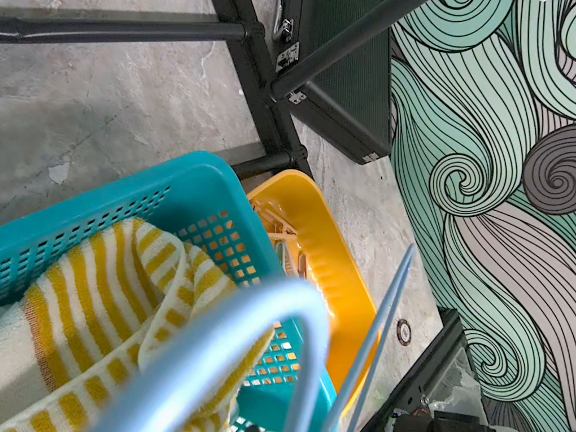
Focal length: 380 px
Query: Is the surface at column 34, row 335 nearer to the point the photo was taken from than the surface at column 53, row 114? Write 1 for yes and 0 for no.
Result: 1
Query: Now determine: the surface at column 391, row 341 or the surface at column 317, row 85, which is farther from the camera?
Result: From the camera's viewpoint, the farther of the surface at column 391, row 341 and the surface at column 317, row 85 is the surface at column 391, row 341.
Query: Tell me the distance between the camera and the surface at column 501, row 22. (in millimeters)
Result: The surface at column 501, row 22 is at a depth of 620 millimetres.
Query: Can you measure the surface at column 513, row 305 to the surface at column 317, row 85? (in millimeters)
Result: In the real scene, the surface at column 513, row 305 and the surface at column 317, row 85 are separated by 541 millimetres, point to point.
